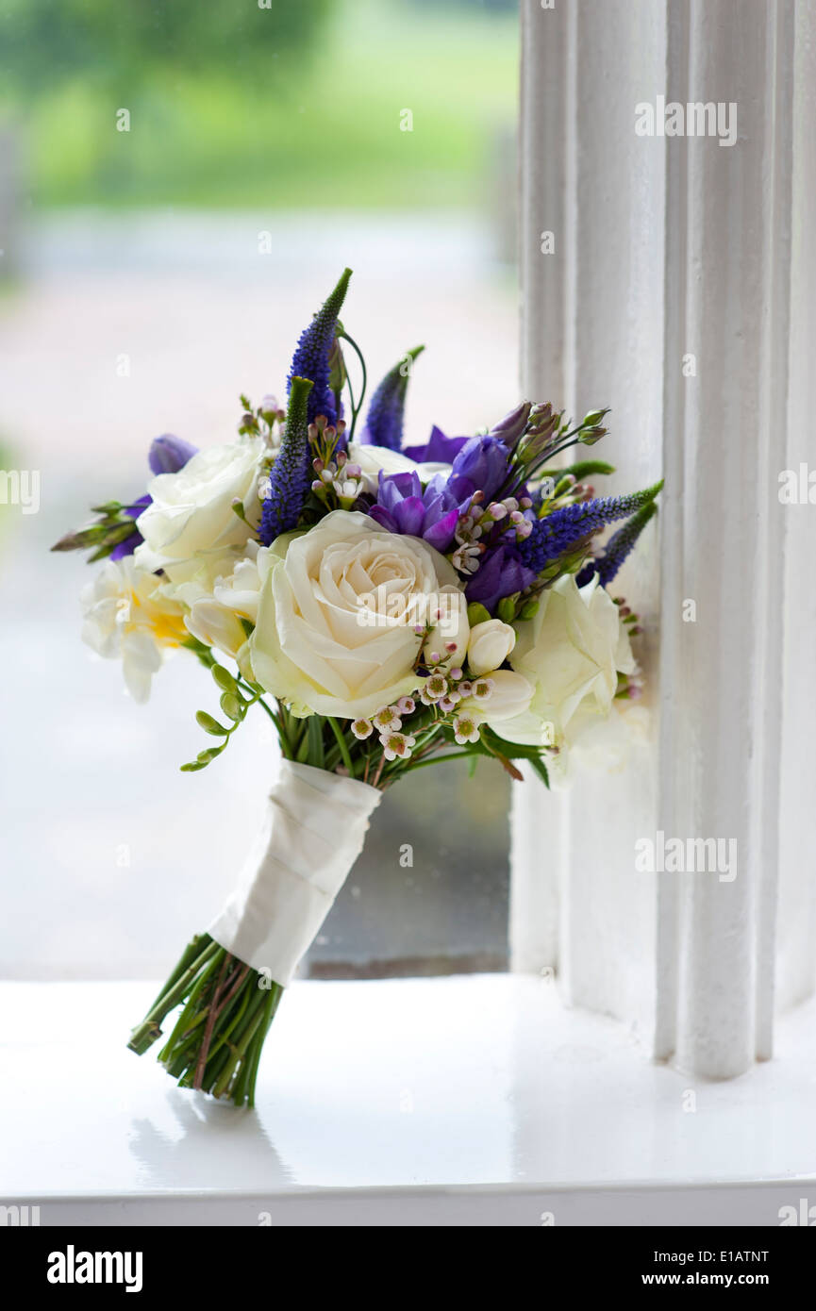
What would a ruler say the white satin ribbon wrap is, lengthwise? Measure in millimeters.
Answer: 80
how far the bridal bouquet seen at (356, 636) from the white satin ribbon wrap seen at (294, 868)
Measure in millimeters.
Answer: 114
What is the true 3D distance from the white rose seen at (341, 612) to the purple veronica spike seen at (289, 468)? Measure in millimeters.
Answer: 61
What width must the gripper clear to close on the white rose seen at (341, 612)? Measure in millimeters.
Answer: 70
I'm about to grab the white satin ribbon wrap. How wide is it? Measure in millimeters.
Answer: 37
